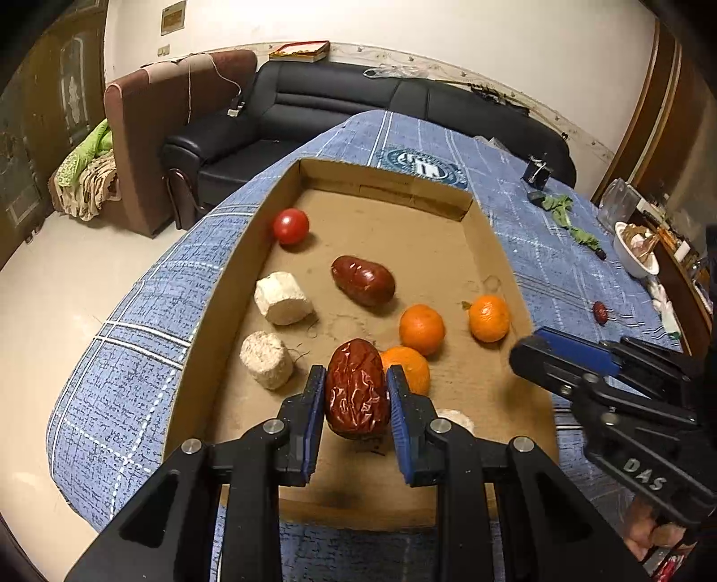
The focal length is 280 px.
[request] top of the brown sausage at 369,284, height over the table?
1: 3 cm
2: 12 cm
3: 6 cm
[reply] 1
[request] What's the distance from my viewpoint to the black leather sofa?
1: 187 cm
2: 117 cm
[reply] 2
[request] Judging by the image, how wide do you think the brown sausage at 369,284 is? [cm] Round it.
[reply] 3 cm.
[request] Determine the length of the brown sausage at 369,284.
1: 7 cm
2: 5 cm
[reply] 2
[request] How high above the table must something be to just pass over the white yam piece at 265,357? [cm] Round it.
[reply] 3 cm.
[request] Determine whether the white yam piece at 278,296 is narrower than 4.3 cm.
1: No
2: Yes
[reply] 2
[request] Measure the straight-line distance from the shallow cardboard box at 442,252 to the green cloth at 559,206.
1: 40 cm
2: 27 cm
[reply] 1
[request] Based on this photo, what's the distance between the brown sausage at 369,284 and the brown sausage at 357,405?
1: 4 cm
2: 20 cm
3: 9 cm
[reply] 3
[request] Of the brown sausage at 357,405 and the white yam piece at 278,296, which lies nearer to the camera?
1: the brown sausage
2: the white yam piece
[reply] 1
